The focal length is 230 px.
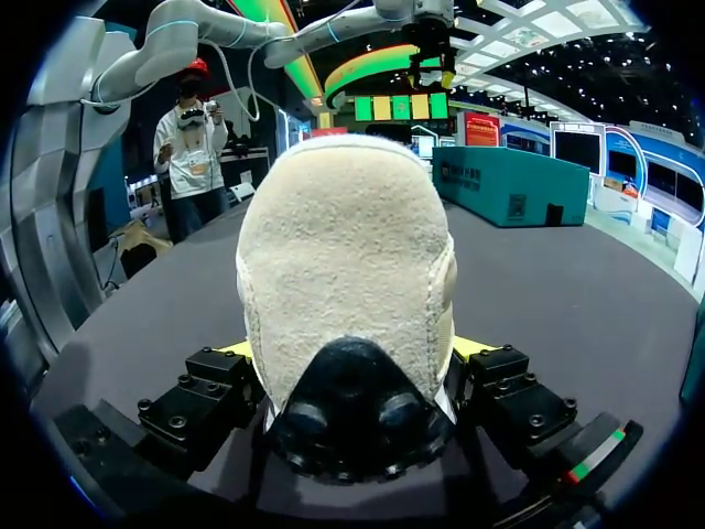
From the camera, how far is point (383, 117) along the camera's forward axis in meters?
6.035

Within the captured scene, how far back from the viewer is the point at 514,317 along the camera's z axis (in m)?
0.154

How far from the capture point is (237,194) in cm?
190.6

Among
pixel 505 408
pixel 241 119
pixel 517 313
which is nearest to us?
pixel 505 408

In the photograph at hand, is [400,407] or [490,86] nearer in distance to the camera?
[400,407]

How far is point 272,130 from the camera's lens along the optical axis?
15.130 feet

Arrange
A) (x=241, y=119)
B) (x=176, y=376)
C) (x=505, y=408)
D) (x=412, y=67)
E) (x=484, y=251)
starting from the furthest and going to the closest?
(x=241, y=119)
(x=412, y=67)
(x=484, y=251)
(x=176, y=376)
(x=505, y=408)

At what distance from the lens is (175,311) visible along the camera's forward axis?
181mm

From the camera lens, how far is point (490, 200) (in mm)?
372

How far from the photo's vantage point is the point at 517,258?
24.6cm

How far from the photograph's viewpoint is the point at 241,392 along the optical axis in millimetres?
67

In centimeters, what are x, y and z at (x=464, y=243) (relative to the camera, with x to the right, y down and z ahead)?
(14.9, -1.5, 30.1)

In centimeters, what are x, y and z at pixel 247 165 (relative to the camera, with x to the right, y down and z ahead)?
(-111.9, -89.2, 207.9)

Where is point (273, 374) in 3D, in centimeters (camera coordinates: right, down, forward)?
(-2.3, 3.3, 5.4)

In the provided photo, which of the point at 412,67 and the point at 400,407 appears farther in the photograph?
the point at 412,67

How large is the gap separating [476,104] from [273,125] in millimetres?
5660

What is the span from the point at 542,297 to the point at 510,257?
9.0cm

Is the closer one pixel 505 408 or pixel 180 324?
pixel 505 408

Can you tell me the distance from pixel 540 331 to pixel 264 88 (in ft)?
19.695

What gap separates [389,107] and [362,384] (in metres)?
7.396

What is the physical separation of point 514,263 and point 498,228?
0.136 m

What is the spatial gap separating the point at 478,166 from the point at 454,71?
0.714 ft

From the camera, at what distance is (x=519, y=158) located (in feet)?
0.977
